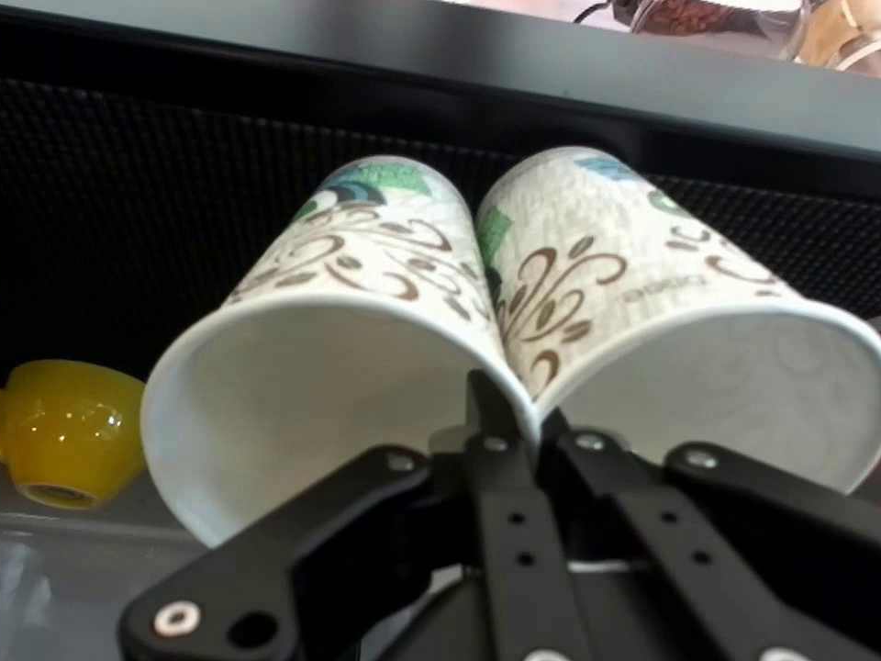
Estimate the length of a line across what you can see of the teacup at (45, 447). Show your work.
Actual span ≈ 8.6 cm
Endpoints: (44, 360), (47, 506)
Span in pixels = √((47 − 44)² + (506 − 360)²) = 146 px
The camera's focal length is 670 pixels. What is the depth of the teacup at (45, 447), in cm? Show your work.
Distance = focal length × actual span / span in pixels = 670 × 8.6 / 146 = 39.5 cm
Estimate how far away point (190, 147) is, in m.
0.235
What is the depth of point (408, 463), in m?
0.119
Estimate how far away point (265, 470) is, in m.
0.186
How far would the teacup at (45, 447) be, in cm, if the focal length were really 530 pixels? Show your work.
Distance = focal length × actual span / span in pixels = 530 × 8.6 / 146 = 31.2 cm
